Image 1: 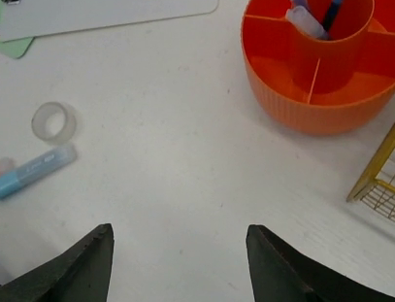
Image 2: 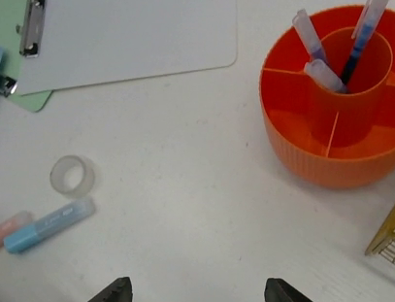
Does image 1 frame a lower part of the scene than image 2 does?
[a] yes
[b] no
a

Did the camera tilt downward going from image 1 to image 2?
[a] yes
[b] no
b

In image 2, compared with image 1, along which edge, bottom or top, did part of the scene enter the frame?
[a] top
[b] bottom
a

